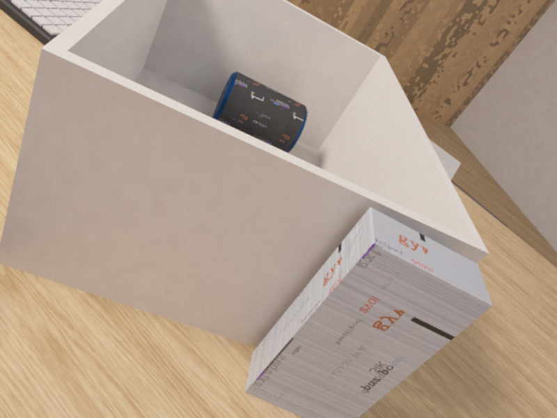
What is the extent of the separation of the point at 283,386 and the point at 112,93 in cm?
23.0

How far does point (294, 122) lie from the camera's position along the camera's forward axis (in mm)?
595

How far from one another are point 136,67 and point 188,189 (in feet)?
1.112

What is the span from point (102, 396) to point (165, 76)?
46.8 centimetres

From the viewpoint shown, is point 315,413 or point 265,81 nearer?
point 315,413

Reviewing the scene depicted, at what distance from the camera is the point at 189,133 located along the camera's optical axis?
10.37 inches

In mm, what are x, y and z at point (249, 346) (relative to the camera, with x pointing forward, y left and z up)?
(379, 24, -113)

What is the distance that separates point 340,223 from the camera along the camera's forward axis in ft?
0.992

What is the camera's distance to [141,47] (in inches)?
21.05

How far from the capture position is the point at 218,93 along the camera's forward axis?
66.0cm

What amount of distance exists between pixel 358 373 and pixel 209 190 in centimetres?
16.1

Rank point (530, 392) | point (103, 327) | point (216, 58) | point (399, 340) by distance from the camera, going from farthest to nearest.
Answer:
point (216, 58) → point (530, 392) → point (103, 327) → point (399, 340)

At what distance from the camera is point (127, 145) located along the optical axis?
0.268 m

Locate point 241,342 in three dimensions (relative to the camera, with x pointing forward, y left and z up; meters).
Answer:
(0.378, 0.031, -0.110)

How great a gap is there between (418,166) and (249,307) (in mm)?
205

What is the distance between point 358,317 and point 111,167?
178 millimetres

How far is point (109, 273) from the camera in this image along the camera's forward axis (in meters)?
0.331

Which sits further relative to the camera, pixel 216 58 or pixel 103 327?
pixel 216 58

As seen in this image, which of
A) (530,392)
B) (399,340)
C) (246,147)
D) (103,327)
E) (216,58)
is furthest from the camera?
(216,58)

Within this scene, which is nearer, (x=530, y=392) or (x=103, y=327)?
(x=103, y=327)

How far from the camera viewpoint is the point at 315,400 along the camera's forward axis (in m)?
0.340

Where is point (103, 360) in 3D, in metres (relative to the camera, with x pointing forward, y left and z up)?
(0.312, 0.118, -0.102)

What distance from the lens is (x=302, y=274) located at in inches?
13.03
